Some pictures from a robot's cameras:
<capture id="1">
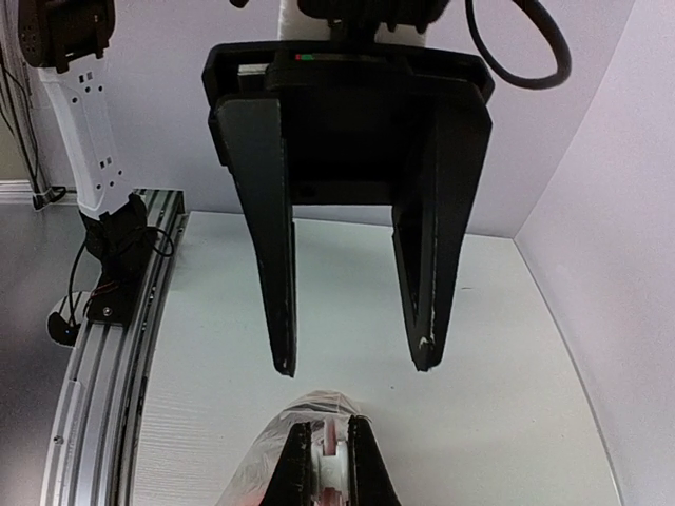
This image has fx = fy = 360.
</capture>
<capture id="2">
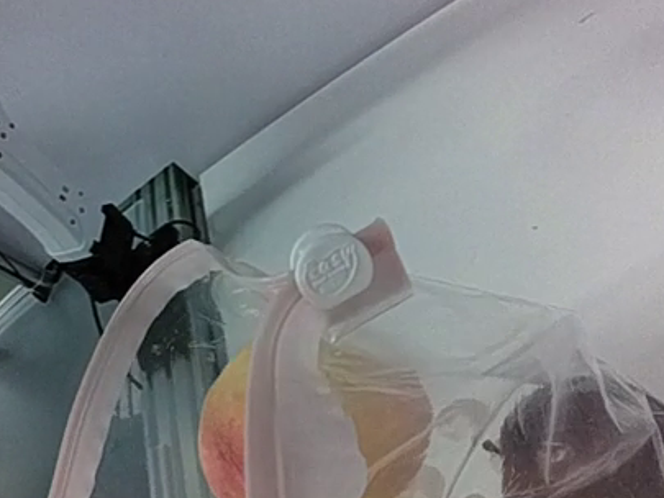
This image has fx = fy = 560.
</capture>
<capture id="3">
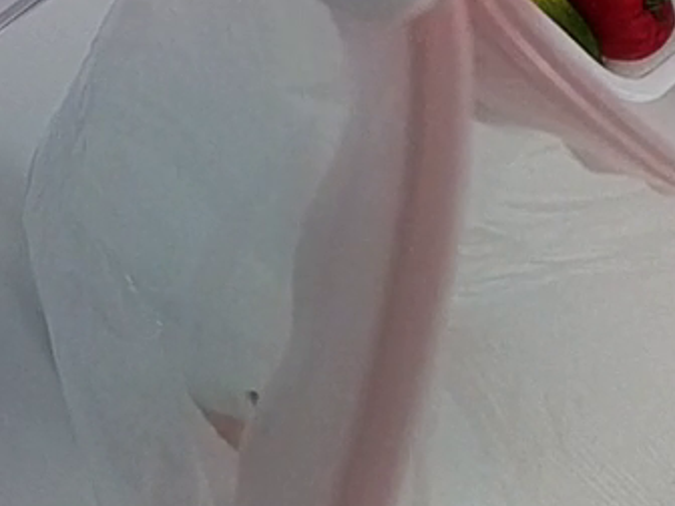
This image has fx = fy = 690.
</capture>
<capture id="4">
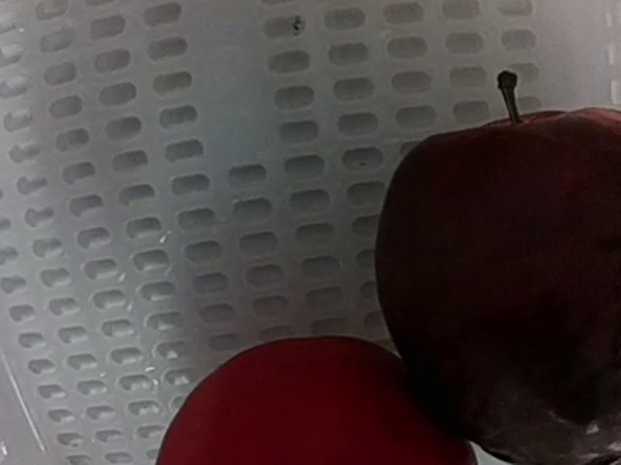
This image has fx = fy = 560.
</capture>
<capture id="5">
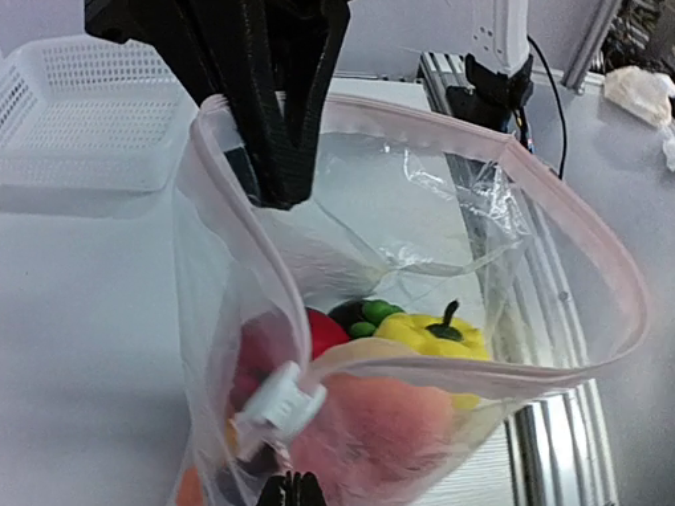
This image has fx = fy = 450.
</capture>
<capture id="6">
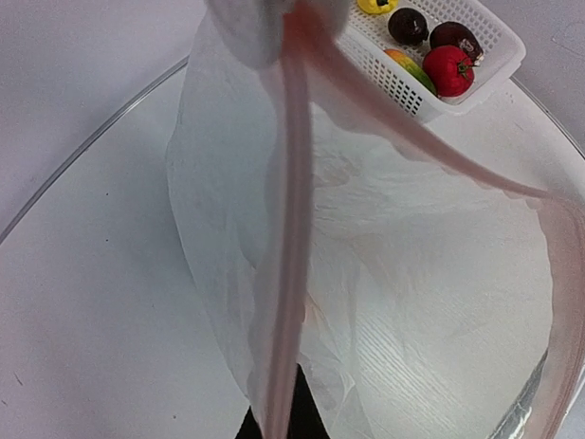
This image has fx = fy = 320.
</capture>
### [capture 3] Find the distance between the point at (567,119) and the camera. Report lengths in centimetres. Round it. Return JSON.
{"result_cm": 45}

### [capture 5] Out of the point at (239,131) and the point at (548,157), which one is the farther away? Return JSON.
{"result": "point at (548,157)"}

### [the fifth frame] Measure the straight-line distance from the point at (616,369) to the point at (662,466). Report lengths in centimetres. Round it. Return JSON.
{"result_cm": 13}

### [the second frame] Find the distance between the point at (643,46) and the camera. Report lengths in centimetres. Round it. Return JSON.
{"result_cm": 48}

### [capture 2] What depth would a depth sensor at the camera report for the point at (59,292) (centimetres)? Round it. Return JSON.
{"result_cm": 81}

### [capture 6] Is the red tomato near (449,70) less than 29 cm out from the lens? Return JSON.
{"result": false}

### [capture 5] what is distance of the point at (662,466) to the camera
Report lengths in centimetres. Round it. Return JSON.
{"result_cm": 38}

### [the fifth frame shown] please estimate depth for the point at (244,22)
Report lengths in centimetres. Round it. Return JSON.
{"result_cm": 10}

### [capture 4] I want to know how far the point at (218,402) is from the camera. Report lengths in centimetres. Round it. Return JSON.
{"result_cm": 11}

